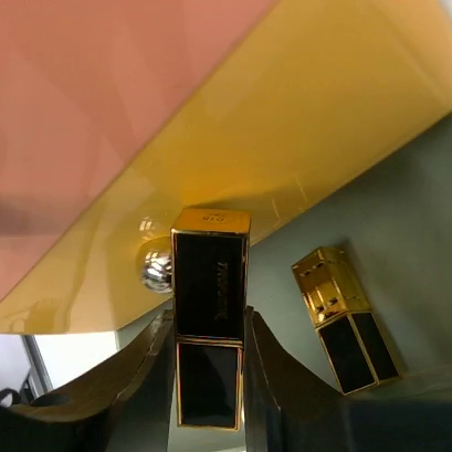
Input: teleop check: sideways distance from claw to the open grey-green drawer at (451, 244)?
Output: It's 12.0 centimeters right.
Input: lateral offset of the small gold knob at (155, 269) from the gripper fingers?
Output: 2.1 centimeters left to line up with the small gold knob at (155, 269).
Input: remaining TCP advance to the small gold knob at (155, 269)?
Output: That'd be 1.9 centimeters.
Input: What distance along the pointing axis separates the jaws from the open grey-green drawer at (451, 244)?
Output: About 7.0 centimeters along the axis.
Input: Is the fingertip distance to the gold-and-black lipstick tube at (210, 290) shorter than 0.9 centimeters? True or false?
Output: False
